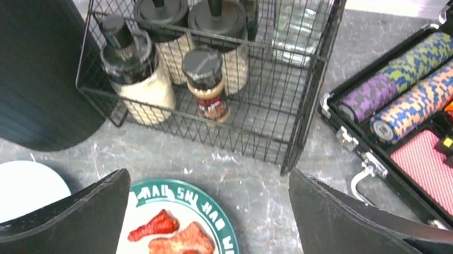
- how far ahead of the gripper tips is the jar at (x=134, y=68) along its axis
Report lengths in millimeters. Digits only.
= 156
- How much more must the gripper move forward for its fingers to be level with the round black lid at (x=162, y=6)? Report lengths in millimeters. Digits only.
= 230
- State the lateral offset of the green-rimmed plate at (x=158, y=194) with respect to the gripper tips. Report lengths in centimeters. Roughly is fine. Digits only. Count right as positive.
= -7
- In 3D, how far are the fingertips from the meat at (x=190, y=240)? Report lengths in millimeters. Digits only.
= 214
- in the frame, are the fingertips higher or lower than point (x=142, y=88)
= lower
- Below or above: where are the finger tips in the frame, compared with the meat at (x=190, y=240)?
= above
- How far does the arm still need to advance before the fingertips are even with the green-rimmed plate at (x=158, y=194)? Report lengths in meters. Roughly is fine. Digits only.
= 0.10
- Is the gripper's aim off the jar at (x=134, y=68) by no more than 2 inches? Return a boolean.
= false
